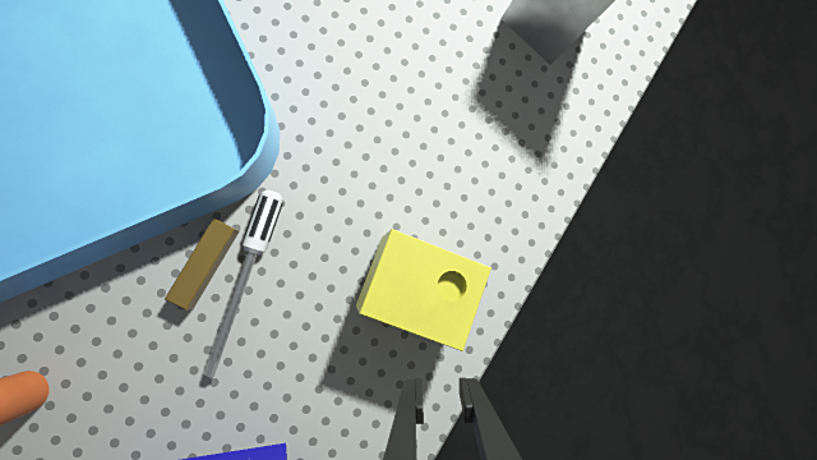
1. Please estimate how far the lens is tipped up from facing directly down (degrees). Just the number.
10
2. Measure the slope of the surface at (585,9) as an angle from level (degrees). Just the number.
90
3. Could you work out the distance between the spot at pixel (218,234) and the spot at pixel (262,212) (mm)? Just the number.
30
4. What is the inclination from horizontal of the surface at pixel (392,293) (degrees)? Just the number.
0
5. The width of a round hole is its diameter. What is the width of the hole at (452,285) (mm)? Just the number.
18
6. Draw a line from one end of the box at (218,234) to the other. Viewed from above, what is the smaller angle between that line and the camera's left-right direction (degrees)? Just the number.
62
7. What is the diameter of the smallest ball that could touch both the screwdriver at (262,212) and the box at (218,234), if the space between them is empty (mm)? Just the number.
5
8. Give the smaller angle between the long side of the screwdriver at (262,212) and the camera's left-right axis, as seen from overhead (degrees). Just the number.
73
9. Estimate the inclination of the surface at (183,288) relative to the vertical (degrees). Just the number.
90
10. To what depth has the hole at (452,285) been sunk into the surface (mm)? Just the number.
8
